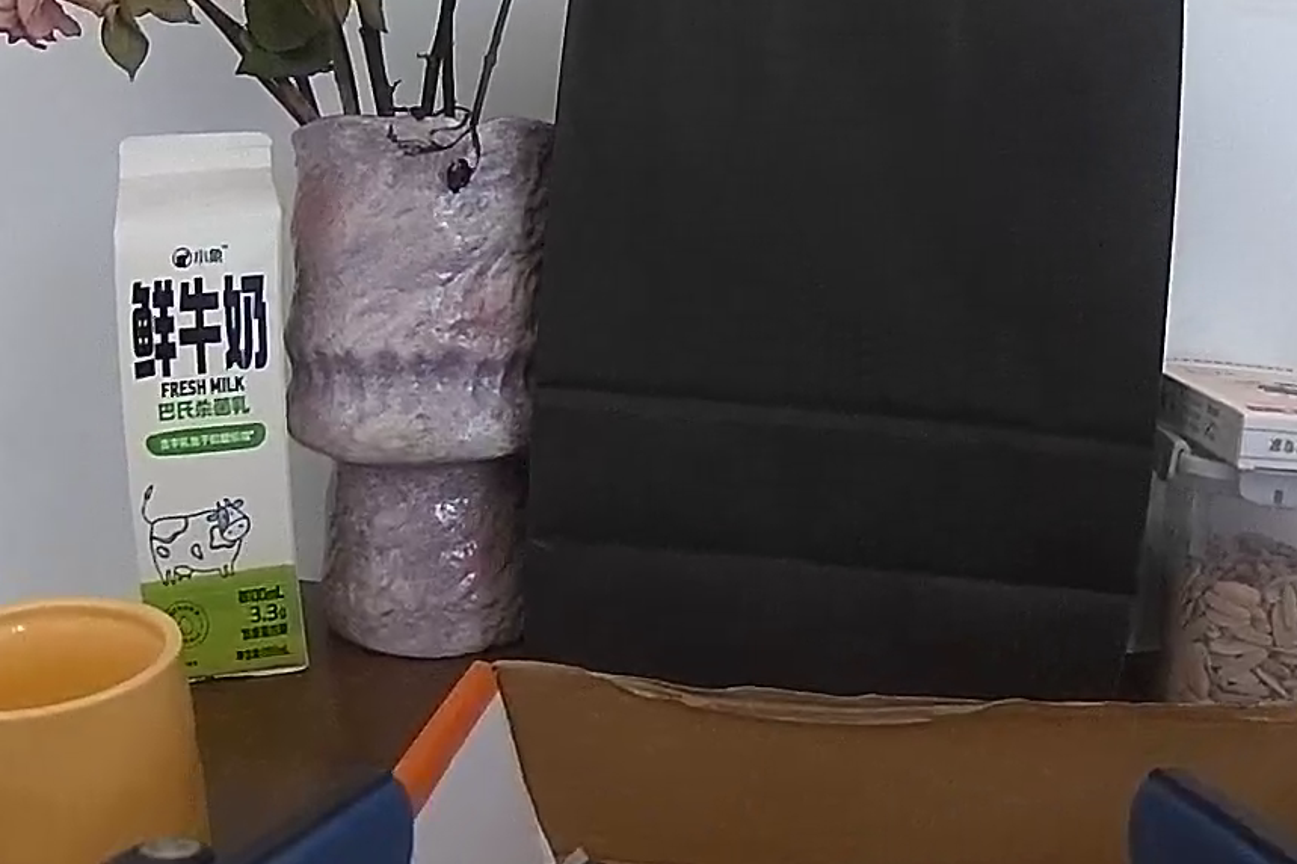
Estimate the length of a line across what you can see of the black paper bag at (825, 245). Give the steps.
Physical size ≈ 25.1 cm
Opposite edges: (546, 226), (1168, 269)
Apparent size = √((1168 - 546)² + (269 - 226)²) = 623 px
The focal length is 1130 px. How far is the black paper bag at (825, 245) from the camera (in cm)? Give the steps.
Depth = focal length · physical size / apparent size = 1130 · 25.1 / 623 = 45.5 cm
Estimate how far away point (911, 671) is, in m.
0.464
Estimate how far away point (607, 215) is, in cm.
44.5
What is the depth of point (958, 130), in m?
0.421
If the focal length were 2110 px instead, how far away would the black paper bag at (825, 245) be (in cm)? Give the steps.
Depth = focal length · physical size / apparent size = 2110 · 25.1 / 623 = 85.0 cm
